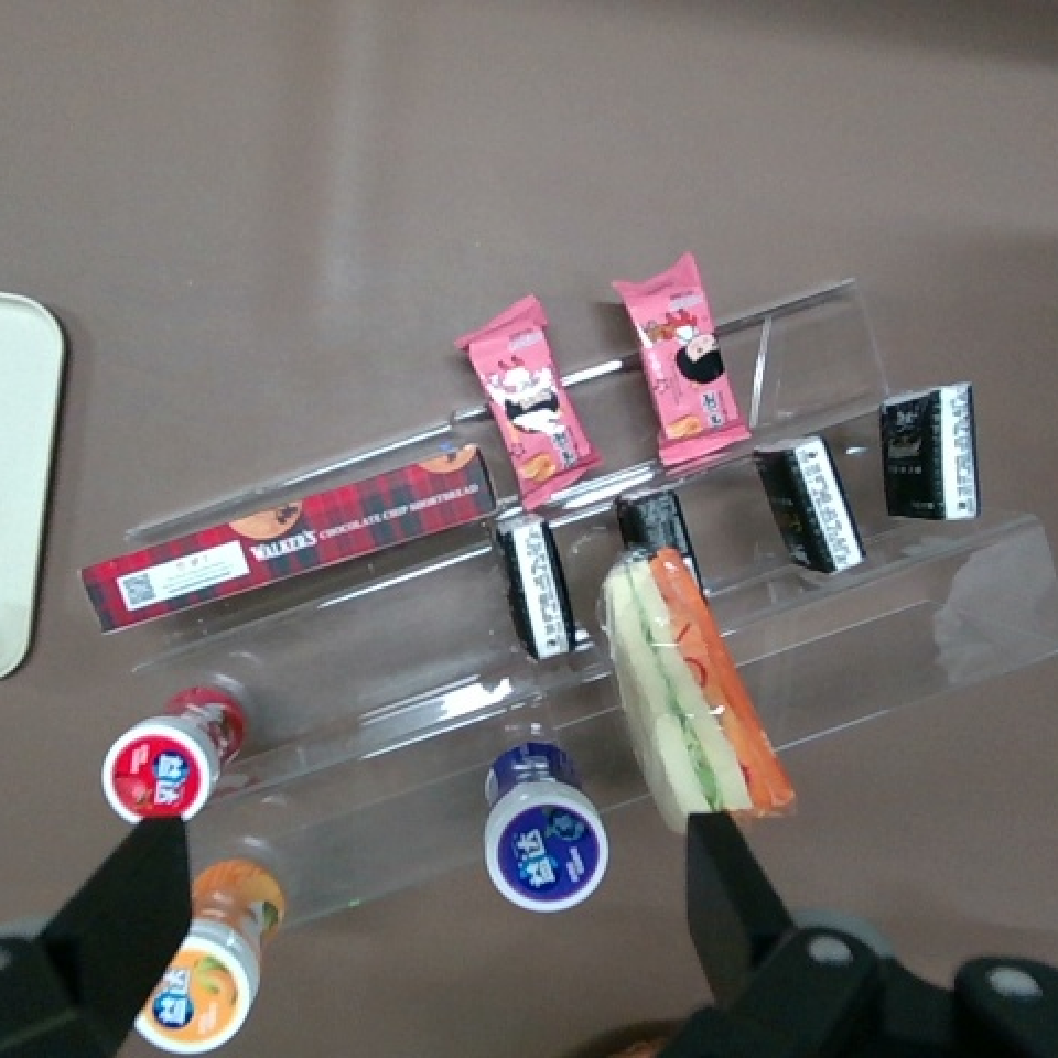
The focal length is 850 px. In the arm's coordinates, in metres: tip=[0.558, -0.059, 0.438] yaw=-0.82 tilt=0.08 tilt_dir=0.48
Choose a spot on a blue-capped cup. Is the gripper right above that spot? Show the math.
Blue-capped cup: pixel (545, 836)
Where the gripper would land: (475, 574)
Gap right in the picture ≈ 0.032 m
Gap up in the picture ≈ -0.094 m
Picture right, in the arm's axes = (cos(yaw), sin(yaw)) = (cos(-0.82), sin(-0.82)) = (0.682, -0.731)
Picture up, in the arm's axes = (-sin(yaw), cos(yaw)) = (0.731, 0.682)
Move = gap right × picture right + gap up × picture up = 0.032 × (0.682, -0.731) + (-0.094) × (0.731, 0.682) = (-0.047, -0.087) m
Goal = tip + move = (0.558, -0.059) + (-0.047, -0.087) = (0.511, -0.146) m
Length of the move = √((-0.047)² + (-0.087)²) = 0.099 m
Lined up (within 0.02 m)? 0.099 ≥ 0.02, so no
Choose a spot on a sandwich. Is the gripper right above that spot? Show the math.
Sandwich: pixel (693, 691)
Where the gripper would land: (475, 574)
Gap right in the picture ≈ 0.103 m
Gap up in the picture ≈ -0.036 m
Picture right, in the arm's axes = (cos(yaw), sin(yaw)) = (cos(-0.82), sin(-0.82)) = (0.682, -0.731)
Picture up, in the arm's axes = (-sin(yaw), cos(yaw)) = (0.731, 0.682)
Move = gap right × picture right + gap up × picture up = 0.103 × (0.682, -0.731) + (-0.036) × (0.731, 0.682) = (0.044, -0.100) m
Goal = tip + move = (0.558, -0.059) + (0.044, -0.100) = (0.602, -0.159) m
Length of the move = √(0.044² + (-0.100)²) = 0.109 m
Lined up (within 0.02 m)? 0.109 ≥ 0.02, so no
